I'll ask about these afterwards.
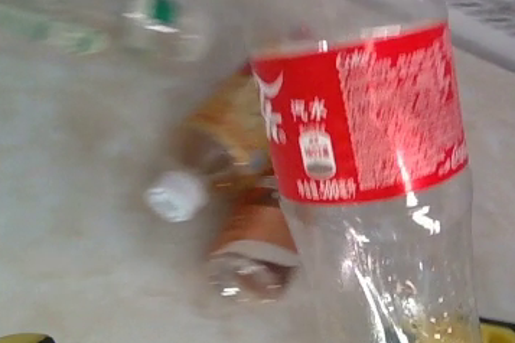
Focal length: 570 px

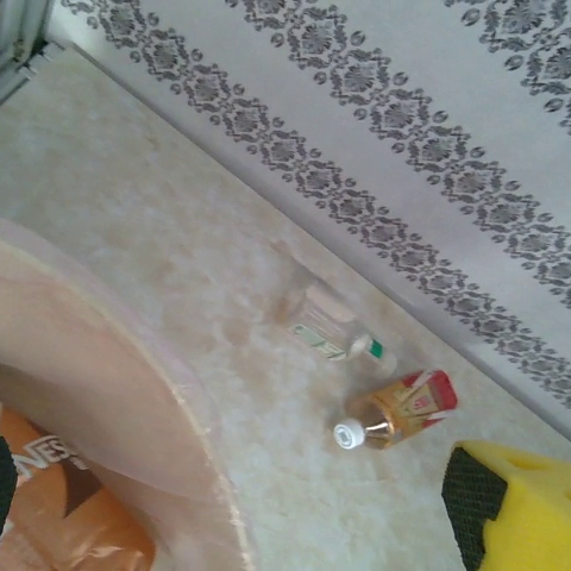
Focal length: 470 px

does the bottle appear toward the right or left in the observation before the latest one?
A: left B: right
B
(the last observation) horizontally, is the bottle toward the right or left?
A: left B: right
B
